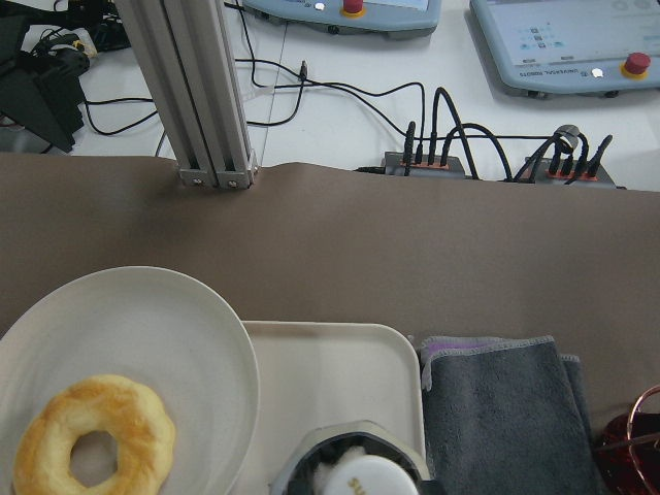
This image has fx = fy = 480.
Which is the more distant of the spot at pixel [1, 166] and the spot at pixel [171, 314]?
Answer: Farther: the spot at pixel [1, 166]
Taking the spot at pixel [516, 298] as the reference, how far behind it is the spot at pixel [572, 180] in depth? Round it.
Answer: I'd say 14 cm.
What's the distance from my viewpoint to the spot at pixel [30, 377]? Round it.
Answer: The depth is 35 cm.
Now find how far the spot at pixel [258, 266] is from the spot at pixel [30, 377]. Round it.
Answer: They're about 19 cm apart.
depth from camera for the spot at pixel [394, 203]
Round it.
Answer: Somewhere near 45 cm.
the camera and the spot at pixel [258, 266] more than 20 cm apart? Yes or no?
Answer: Yes.
What distance separates the spot at pixel [572, 180] from the spot at pixel [171, 314]? Round it.
Answer: It's about 46 cm.
